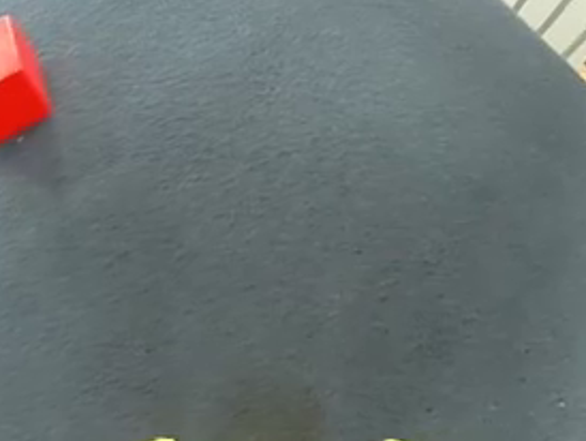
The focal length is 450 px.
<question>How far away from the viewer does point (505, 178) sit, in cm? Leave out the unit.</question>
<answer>15.6</answer>
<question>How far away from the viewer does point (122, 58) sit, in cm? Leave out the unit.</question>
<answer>15.5</answer>
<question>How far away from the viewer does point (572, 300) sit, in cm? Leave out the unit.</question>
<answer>14.3</answer>
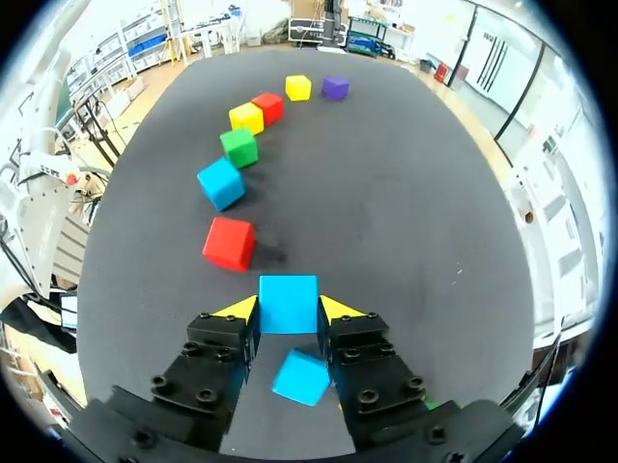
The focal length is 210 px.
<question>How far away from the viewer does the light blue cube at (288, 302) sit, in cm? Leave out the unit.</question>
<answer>10.1</answer>
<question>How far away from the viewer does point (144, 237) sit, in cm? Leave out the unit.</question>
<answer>16.6</answer>
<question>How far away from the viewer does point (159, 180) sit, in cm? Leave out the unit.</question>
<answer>19.7</answer>
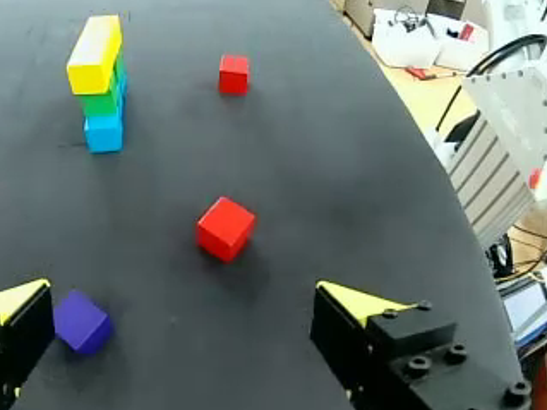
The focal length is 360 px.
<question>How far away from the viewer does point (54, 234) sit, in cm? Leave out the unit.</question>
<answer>25.0</answer>
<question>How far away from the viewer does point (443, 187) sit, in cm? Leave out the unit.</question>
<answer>35.2</answer>
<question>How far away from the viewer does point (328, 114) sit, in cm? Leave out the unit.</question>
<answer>38.5</answer>
